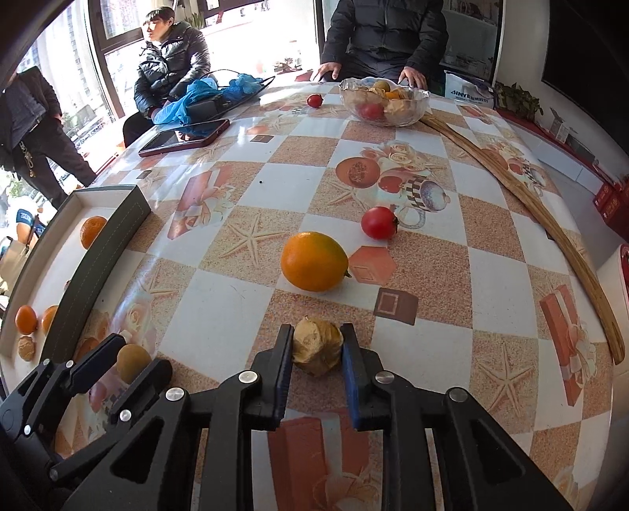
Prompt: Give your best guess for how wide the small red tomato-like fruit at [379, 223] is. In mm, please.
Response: 25 mm.

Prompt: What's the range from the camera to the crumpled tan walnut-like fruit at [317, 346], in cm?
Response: 10.0 cm.

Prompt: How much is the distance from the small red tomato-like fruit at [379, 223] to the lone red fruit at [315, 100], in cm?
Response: 27.6 cm.

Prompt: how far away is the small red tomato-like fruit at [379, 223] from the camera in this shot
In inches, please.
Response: 5.9 in.

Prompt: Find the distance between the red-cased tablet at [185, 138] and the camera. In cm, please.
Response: 28.8 cm.

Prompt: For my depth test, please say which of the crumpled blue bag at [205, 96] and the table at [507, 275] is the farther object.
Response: The crumpled blue bag.

